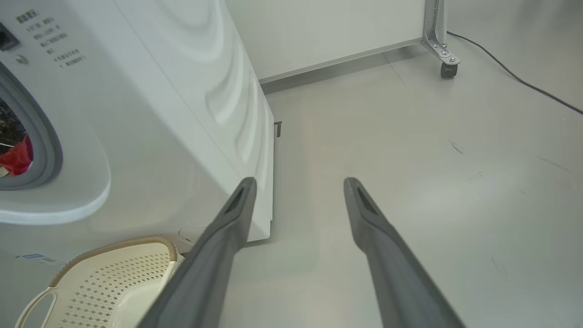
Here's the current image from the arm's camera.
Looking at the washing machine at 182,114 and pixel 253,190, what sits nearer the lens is pixel 253,190.
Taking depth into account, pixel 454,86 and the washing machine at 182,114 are 75.6 centimetres apart.
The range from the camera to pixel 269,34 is 72.3 centimetres.
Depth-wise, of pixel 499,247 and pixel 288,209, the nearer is pixel 499,247.
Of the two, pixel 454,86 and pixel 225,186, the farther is pixel 454,86.
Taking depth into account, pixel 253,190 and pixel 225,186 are 24.7 centimetres apart.
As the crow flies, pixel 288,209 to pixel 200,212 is 22.2 centimetres.
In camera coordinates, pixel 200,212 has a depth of 37.4 centimetres.
